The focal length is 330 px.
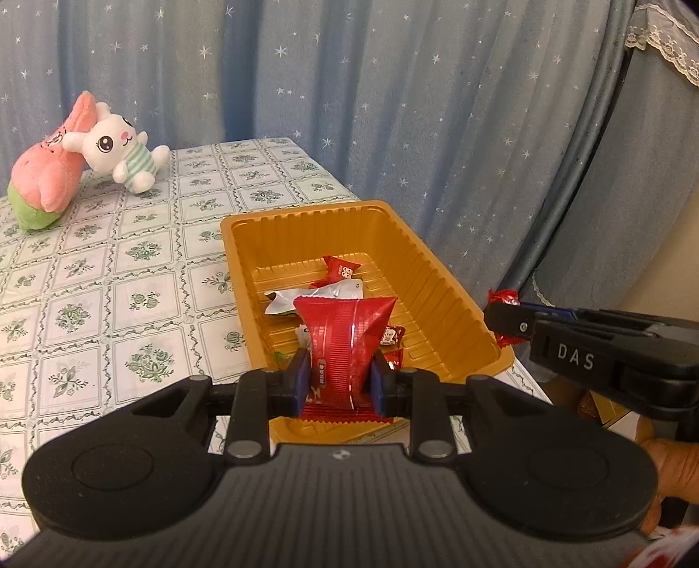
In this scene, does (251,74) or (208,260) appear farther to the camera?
(251,74)

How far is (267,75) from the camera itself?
2.180 ft

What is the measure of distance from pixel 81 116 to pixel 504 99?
1.114 meters

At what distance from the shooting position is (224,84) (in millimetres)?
618

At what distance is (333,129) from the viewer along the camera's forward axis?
83.0 centimetres

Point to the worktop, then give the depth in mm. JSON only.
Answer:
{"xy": [131, 271], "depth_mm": 349}

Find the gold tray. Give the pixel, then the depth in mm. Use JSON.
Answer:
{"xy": [437, 271], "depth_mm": 335}

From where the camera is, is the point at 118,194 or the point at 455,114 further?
the point at 455,114

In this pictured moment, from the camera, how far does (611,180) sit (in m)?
0.718

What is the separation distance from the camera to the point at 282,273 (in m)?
0.390

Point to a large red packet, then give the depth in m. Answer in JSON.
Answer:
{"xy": [345, 332], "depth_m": 0.138}

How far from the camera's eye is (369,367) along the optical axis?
0.134 metres

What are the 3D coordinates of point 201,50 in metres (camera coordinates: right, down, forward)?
(-0.292, -0.473, 0.517)

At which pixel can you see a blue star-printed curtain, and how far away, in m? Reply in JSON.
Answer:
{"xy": [393, 109], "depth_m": 0.786}

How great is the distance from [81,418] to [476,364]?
0.381 meters

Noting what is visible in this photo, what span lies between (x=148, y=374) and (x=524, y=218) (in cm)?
121.8

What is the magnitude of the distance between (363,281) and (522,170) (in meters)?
0.920

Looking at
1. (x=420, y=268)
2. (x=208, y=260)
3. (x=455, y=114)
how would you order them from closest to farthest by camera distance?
(x=420, y=268), (x=208, y=260), (x=455, y=114)

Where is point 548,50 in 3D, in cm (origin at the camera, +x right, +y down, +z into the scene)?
(66.1, -71.8, 68.8)

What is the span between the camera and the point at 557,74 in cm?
72.4

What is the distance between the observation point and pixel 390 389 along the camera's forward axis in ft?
0.336
